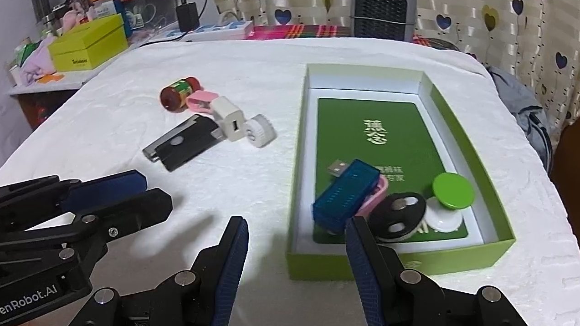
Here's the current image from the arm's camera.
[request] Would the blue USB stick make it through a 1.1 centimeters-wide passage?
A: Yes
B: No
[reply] B
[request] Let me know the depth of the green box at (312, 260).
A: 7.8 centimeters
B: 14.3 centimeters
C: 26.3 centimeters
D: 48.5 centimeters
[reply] B
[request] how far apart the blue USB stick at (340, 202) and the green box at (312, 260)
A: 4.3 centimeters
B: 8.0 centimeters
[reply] A
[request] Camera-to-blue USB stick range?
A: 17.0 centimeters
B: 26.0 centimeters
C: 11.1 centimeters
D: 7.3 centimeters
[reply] A
